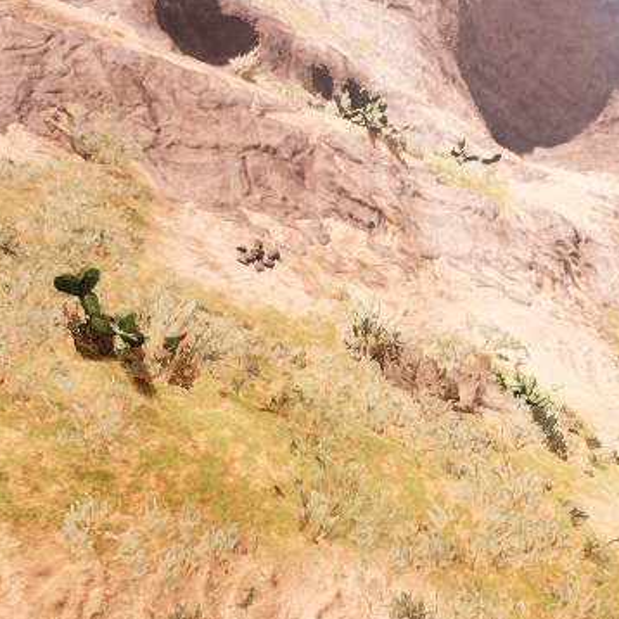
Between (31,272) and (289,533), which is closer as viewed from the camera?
(289,533)

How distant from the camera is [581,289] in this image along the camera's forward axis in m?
7.52

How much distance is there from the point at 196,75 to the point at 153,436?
538cm

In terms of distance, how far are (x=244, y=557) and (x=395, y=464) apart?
4.29 ft

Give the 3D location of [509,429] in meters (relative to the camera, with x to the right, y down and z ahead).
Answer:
(1.54, 0.93, 4.09)

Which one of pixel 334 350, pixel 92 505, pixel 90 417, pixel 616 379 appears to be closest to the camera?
pixel 92 505

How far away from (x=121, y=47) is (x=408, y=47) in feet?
23.7

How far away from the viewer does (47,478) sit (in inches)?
94.5

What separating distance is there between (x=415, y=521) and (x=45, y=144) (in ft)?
17.1

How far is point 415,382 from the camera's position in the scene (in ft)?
13.7

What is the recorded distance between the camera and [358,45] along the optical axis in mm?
11005

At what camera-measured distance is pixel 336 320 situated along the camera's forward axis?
510 centimetres

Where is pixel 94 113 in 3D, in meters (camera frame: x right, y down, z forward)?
(-2.31, -2.12, 6.36)

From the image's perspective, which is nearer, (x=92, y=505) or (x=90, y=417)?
(x=92, y=505)

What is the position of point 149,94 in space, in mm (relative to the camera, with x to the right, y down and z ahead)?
(-1785, -2439, 6595)

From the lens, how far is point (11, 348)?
3147 mm

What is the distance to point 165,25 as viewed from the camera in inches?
347

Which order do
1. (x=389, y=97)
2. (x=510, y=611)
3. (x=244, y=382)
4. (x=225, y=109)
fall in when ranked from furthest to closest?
(x=389, y=97) > (x=225, y=109) > (x=244, y=382) > (x=510, y=611)

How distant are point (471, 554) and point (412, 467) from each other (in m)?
0.69

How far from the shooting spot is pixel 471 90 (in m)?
13.3

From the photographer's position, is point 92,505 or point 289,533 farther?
point 289,533

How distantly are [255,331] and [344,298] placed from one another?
1358 mm

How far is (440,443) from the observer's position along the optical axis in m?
3.65
